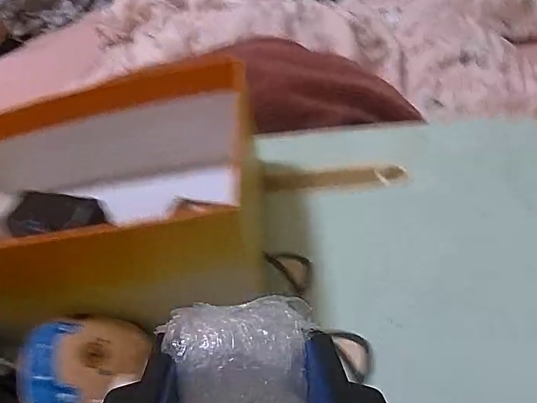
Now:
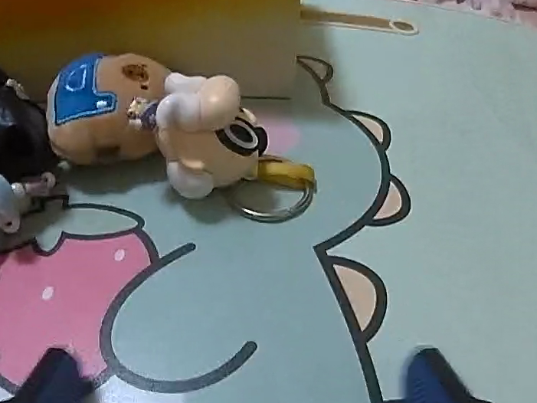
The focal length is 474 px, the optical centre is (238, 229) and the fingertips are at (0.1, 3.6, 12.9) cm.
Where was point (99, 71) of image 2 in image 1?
[64, 356]
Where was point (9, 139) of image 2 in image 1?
out of view
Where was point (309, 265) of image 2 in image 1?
out of view
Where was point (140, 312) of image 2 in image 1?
out of view
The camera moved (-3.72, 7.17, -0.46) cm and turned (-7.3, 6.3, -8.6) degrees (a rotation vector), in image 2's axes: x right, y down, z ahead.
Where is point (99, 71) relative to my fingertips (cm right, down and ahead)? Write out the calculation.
Same point in image 1: (64, 356)
Lens distortion: too large to triangulate
Depth by eye ≈ 15.9 cm
Right of the camera ≈ -5.0 cm
Down from the camera ≈ -5.7 cm
Offset = (right, down, depth) - fingertips = (-5.0, -5.7, 15.9) - (0.1, 3.6, 12.9) = (-5.1, -9.3, 3.0) cm
Is that point where the fingertips would close? no
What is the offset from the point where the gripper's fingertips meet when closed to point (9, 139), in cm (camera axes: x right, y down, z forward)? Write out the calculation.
Same point in image 1: out of view, so can't triangulate
Depth by eye ≈ 13.7 cm
Right of the camera ≈ -7.3 cm
Down from the camera ≈ -2.9 cm
Offset = (right, down, depth) - fingertips = (-7.3, -2.9, 13.7) - (0.1, 3.6, 12.9) = (-7.4, -6.5, 0.8) cm
Is that point where the fingertips would close? no
